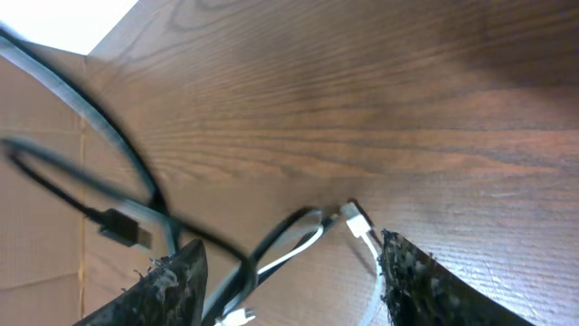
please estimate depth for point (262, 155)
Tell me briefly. 12.6 in from the camera.
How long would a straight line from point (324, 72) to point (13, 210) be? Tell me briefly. Best guess: 33.5 in.
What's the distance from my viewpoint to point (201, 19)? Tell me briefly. 16.1 in.
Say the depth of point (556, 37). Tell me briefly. 6.4 in.
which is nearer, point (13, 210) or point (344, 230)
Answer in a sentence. It's point (344, 230).
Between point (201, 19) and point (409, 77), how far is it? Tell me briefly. Somewhere around 12.5 in.
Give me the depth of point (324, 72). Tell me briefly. Looks like 10.5 in.
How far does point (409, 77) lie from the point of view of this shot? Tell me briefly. Looks like 8.5 in.
